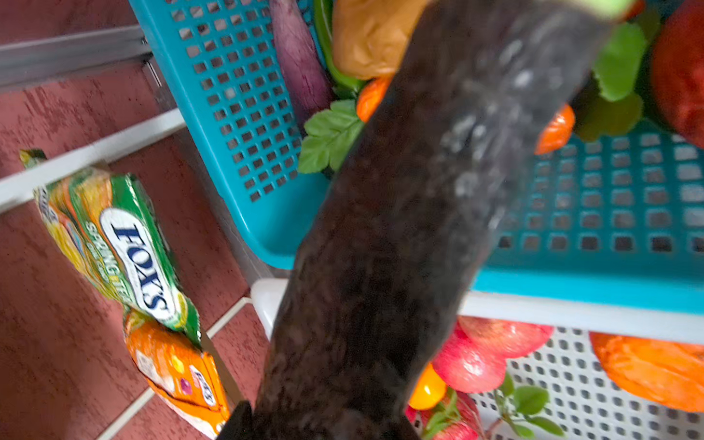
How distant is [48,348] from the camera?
0.33 meters

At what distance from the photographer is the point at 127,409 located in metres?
0.39

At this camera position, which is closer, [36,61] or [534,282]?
[534,282]

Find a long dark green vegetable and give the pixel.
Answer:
(406, 203)

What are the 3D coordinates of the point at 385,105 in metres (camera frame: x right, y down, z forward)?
(0.006, -0.021, 0.066)

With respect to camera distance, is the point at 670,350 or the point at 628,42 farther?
the point at 670,350

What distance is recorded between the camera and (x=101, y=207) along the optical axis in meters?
0.20

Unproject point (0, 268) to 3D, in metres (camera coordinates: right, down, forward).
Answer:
(-0.382, 0.050, 0.306)

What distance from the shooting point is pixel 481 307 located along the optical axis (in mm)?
175

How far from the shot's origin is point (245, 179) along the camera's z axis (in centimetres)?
25.0

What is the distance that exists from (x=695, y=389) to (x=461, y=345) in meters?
0.12

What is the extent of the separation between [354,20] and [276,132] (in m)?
0.11

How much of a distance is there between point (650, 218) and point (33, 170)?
0.34 meters

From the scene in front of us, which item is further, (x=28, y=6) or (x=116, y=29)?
(x=116, y=29)

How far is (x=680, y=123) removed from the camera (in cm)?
15.1

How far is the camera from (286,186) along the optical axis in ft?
0.90

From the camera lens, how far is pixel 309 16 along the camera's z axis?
253mm

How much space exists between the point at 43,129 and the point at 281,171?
320mm
